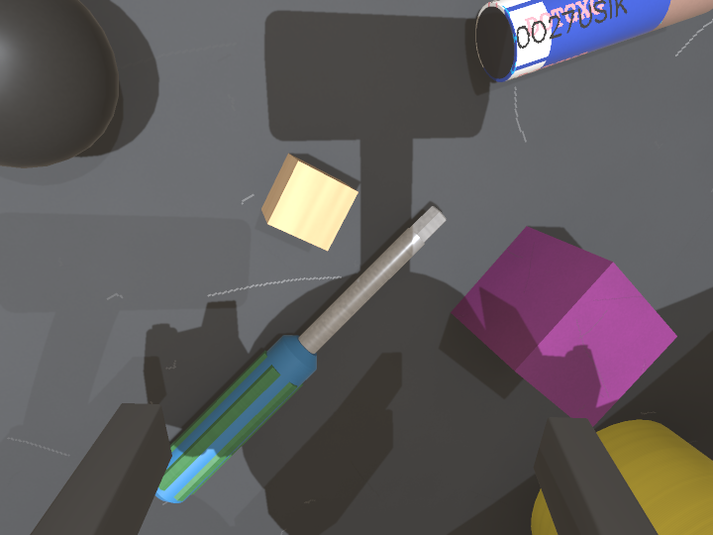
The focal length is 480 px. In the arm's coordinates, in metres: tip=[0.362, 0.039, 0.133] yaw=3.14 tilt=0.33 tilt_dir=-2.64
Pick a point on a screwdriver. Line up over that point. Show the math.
Screwdriver: pixel (276, 375)
Spot straight below the gripper: (300, 309)
Offset right in the picture ≈ -0.010 m
Offset up in the picture ≈ -0.014 m
Picture right, in the arm's axes = (cos(yaw), sin(yaw)) = (cos(3.14), sin(3.14)) = (-1.000, 0.002)
Picture up, in the arm's axes = (-sin(yaw), cos(yaw)) = (-0.002, -1.000)
Move = offset right · picture right + offset up · picture up = -0.010 · (-1.000, 0.002) + (-0.014) · (-0.002, -1.000) = (0.010, 0.014) m
Goal = tip + move = (0.362, 0.039) + (0.010, 0.014) = (0.372, 0.053) m
Length of the move = √(0.010² + 0.014²) = 0.017 m
Lined up already (within 0.02 m)? 0.017 < 0.02, so yes
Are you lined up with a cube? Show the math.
Cube: pixel (308, 202)
Spot straight below the gripper: (300, 309)
Offset right in the picture ≈ -0.001 m
Offset up in the picture ≈ 0.038 m
Picture right, in the arm's axes = (cos(yaw), sin(yaw)) = (cos(3.14), sin(3.14)) = (-1.000, 0.002)
Picture up, in the arm's axes = (-sin(yaw), cos(yaw)) = (-0.002, -1.000)
Move = offset right · picture right + offset up · picture up = -0.001 · (-1.000, 0.002) + 0.038 · (-0.002, -1.000) = (0.001, -0.038) m
Goal = tip + move = (0.362, 0.039) + (0.001, -0.038) = (0.363, 0.001) m
Length of the move = √(0.001² + (-0.038)²) = 0.038 m
Lined up (within 0.02 m)? 0.038 ≥ 0.02, so no
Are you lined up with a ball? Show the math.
Ball: pixel (52, 81)
Spot straight below the gripper: (300, 309)
Offset right in the picture ≈ -0.051 m
Offset up in the picture ≈ 0.066 m
Picture right, in the arm's axes = (cos(yaw), sin(yaw)) = (cos(3.14), sin(3.14)) = (-1.000, 0.002)
Picture up, in the arm's axes = (-sin(yaw), cos(yaw)) = (-0.002, -1.000)
Move = offset right · picture right + offset up · picture up = -0.051 · (-1.000, 0.002) + 0.066 · (-0.002, -1.000) = (0.051, -0.066) m
Goal = tip + move = (0.362, 0.039) + (0.051, -0.066) = (0.413, -0.027) m
Length of the move = √(0.051² + (-0.066)²) = 0.083 m
Lined up (within 0.02 m)? 0.083 ≥ 0.02, so no
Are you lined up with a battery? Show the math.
Battery: pixel (565, 29)
Spot straight below the gripper: (300, 309)
Offset right in the picture ≈ 0.068 m
Offset up in the picture ≈ 0.083 m
Picture right, in the arm's axes = (cos(yaw), sin(yaw)) = (cos(3.14), sin(3.14)) = (-1.000, 0.002)
Picture up, in the arm's axes = (-sin(yaw), cos(yaw)) = (-0.002, -1.000)
Move = offset right · picture right + offset up · picture up = 0.068 · (-1.000, 0.002) + 0.083 · (-0.002, -1.000) = (-0.068, -0.083) m
Goal = tip + move = (0.362, 0.039) + (-0.068, -0.083) = (0.294, -0.044) m
Length of the move = √((-0.068)² + (-0.083)²) = 0.107 m
Lined up (within 0.02 m)? 0.107 ≥ 0.02, so no
